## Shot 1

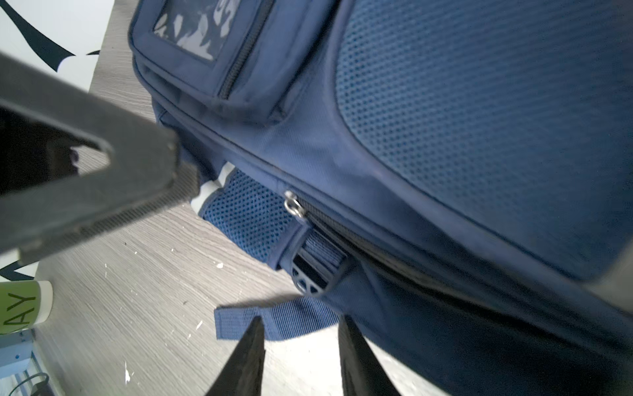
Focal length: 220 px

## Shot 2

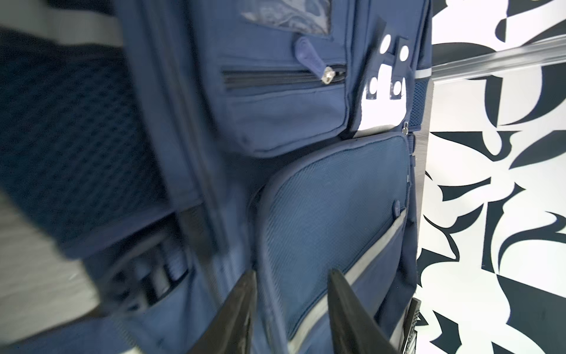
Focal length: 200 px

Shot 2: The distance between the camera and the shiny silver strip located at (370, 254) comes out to 8 inches.
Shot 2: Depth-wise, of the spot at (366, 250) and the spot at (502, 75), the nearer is the spot at (366, 250).
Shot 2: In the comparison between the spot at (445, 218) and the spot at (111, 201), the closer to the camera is the spot at (111, 201).
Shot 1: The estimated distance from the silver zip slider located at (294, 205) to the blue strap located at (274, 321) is 4 inches.
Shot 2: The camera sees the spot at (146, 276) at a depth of 4 inches.
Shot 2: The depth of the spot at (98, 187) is 3 inches.
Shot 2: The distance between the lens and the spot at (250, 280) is 4 inches.
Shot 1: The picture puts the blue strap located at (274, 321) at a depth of 7 inches.
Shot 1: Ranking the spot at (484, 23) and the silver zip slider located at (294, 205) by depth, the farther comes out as the silver zip slider located at (294, 205).
